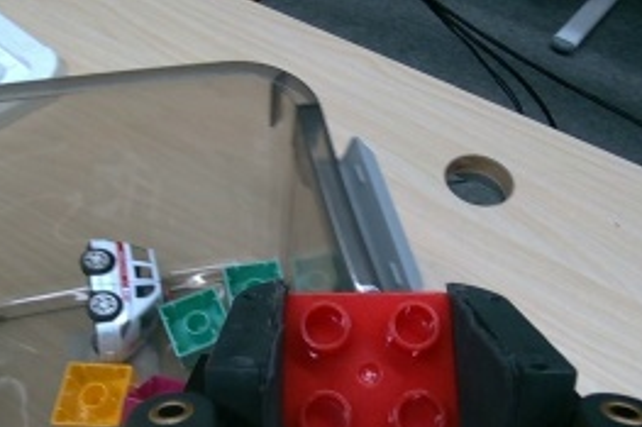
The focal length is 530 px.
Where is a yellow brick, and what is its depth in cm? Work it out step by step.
Location: (89, 396)
Edge pixels: (56, 393), (122, 399)
Span in pixels = √((122 - 56)² + (399 - 393)²) = 66 px
Actual span ≈ 3.1 cm
Depth = focal length · actual span / span in pixels = 530 · 3.1 / 66 = 24.9 cm
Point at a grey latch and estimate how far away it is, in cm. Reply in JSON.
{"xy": [379, 223], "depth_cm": 21.5}
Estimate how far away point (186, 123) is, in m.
0.248
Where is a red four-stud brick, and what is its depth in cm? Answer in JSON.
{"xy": [369, 376], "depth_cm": 9.6}
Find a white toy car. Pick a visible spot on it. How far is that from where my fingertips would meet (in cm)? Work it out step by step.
Where the fingertips would meet: pixel (363, 321), depth ≈ 11.2 cm
White toy car: pixel (120, 279), depth ≈ 27.3 cm
Ahead = object depth - fingertip depth = 27.3 - 11.2 = 16.1 cm
Right of the fingertips ≈ -11.2 cm
Down from the fingertips ≈ -1.2 cm
Straight-line distance = √(ahead² + right² + down²) = √(16.1² + (-11.2)² + (-1.2)²) = 19.6 cm
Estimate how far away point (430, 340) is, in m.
0.095
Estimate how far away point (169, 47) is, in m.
0.446
